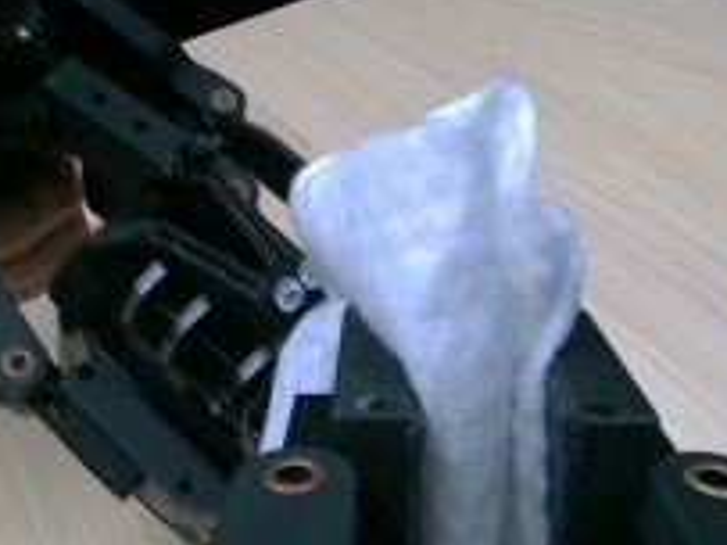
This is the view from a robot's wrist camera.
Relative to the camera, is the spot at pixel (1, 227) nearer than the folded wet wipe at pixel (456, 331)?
No

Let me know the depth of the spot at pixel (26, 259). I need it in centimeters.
19.8cm

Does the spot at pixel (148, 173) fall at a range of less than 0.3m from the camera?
Yes

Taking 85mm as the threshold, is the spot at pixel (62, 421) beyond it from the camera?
Yes

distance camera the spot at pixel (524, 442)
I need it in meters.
0.085m

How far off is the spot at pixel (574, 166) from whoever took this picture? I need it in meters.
0.368m

